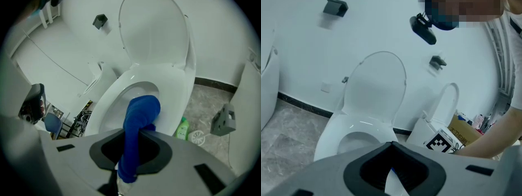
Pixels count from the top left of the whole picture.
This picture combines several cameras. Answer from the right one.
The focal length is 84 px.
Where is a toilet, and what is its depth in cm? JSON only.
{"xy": [357, 124], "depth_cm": 41.1}
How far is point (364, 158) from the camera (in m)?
0.065
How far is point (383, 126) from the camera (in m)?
0.474
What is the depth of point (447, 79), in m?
0.964
